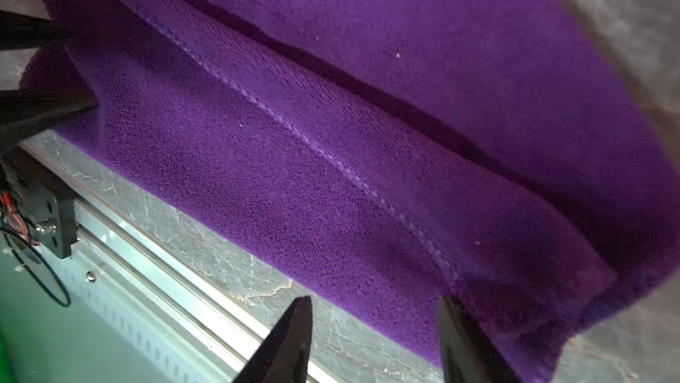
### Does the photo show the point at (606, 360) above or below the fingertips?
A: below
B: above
A

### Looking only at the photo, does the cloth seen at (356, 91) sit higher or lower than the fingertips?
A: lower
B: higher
B

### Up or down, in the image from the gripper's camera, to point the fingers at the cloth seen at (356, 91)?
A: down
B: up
B

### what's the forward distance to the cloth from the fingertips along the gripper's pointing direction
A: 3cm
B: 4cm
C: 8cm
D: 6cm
B

